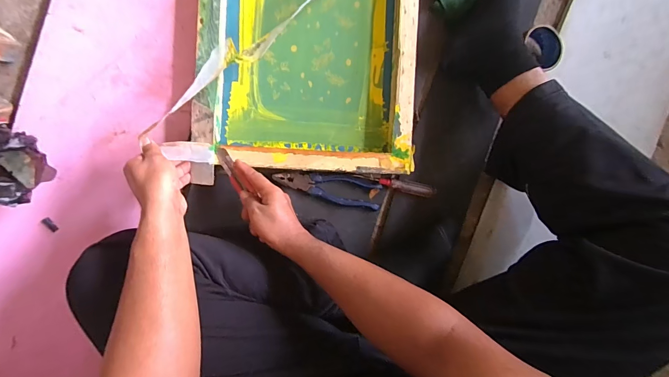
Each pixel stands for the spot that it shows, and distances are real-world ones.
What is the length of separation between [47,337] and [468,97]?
836mm

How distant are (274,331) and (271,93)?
39.5 centimetres

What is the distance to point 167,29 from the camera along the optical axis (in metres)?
0.586

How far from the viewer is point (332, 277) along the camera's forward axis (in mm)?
448

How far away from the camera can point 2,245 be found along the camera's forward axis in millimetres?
543

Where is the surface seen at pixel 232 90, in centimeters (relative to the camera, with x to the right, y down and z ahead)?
(-18.1, -17.3, 59.6)

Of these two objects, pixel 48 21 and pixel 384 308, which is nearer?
pixel 384 308

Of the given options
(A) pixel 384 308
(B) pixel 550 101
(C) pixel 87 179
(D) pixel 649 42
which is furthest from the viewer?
(D) pixel 649 42

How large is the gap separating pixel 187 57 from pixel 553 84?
60.4 centimetres

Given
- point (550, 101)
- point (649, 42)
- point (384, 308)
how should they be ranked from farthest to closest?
point (649, 42)
point (550, 101)
point (384, 308)

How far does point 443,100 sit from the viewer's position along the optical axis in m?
0.623

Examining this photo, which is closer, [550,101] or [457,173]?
[550,101]

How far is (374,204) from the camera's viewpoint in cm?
60.9

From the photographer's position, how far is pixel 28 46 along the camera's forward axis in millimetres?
576

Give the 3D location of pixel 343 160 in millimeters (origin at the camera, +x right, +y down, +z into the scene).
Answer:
(16, -48, 576)

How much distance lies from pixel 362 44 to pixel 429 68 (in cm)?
13.0

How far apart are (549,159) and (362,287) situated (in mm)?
365

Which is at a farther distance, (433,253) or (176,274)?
(433,253)

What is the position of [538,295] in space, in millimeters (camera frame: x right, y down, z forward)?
(300, 157, 495)

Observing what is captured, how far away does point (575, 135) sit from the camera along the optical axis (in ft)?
1.604

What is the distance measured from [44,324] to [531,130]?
0.872 meters

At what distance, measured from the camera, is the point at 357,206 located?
609mm

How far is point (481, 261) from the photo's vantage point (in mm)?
644
